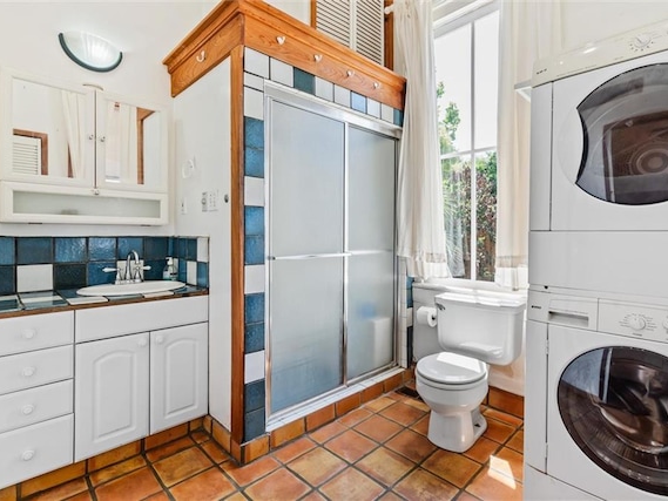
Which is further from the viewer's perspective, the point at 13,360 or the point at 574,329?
the point at 13,360

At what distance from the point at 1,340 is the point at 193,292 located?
2.61ft

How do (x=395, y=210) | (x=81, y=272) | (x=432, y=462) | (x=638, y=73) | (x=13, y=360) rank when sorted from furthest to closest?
1. (x=395, y=210)
2. (x=81, y=272)
3. (x=432, y=462)
4. (x=13, y=360)
5. (x=638, y=73)

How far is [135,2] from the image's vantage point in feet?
7.64

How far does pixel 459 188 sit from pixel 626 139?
1.41 metres

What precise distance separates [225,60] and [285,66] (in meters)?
0.30

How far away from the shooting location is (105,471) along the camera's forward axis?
1.81m

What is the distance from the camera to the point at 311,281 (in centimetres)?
222

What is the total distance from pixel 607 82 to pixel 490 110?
1.29 meters

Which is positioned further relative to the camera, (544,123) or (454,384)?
(454,384)

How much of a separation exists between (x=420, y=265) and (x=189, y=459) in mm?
1795

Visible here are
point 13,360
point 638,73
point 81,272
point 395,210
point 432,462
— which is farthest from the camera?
point 395,210

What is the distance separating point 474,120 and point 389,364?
6.23ft

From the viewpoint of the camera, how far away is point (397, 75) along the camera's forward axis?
101 inches

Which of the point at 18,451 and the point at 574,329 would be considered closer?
the point at 574,329

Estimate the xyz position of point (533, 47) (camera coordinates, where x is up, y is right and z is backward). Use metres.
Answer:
(1.14, 1.12, -2.00)

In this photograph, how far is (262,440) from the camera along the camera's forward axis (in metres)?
1.90

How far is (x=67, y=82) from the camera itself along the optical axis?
2019mm

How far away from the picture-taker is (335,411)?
2.27 metres

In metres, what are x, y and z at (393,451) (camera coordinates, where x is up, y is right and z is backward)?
(-1.08, 0.32, -1.94)

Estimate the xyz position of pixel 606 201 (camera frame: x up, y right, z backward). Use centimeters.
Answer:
(17, 94, -123)

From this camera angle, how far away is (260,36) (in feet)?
5.96

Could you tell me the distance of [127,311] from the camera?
1.84m
